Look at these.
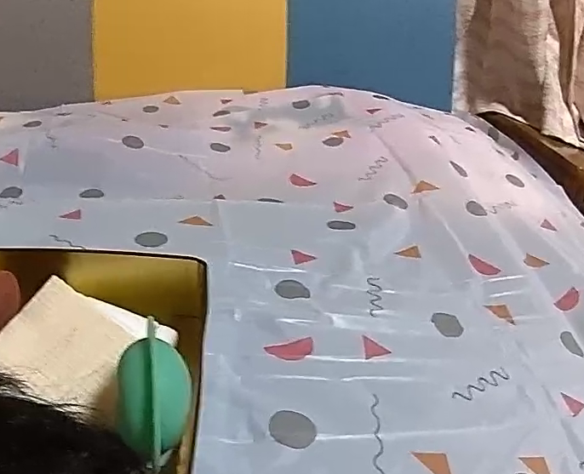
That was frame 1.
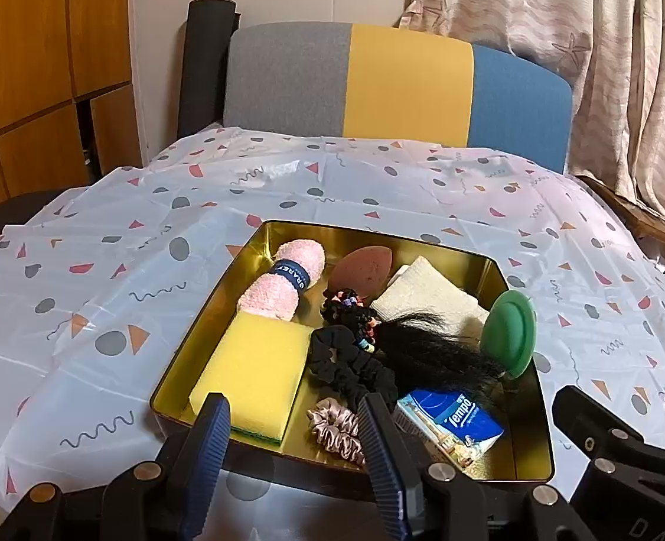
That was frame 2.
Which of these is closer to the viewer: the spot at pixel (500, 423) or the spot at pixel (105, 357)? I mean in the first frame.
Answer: It looks like the spot at pixel (105, 357) is nearer.
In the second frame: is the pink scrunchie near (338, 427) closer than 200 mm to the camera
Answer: No
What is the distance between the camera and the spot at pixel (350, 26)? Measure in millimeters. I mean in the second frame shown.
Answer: 957 mm from the camera.
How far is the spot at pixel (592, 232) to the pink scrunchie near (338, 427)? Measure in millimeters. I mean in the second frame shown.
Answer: Around 677 mm, point to point.
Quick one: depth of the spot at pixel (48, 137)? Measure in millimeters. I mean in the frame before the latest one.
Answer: Approximately 657 mm.
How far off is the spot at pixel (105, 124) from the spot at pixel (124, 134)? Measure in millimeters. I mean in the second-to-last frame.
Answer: My estimate is 60 mm.
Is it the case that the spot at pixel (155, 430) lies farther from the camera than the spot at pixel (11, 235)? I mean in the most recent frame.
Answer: No
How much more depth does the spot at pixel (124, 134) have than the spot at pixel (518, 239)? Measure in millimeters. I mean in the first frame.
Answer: I'd say 109 mm.
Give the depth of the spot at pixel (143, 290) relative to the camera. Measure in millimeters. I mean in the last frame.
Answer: I'd estimate 375 mm.
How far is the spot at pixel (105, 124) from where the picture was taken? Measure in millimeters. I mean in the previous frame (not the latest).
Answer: Close to 744 mm.
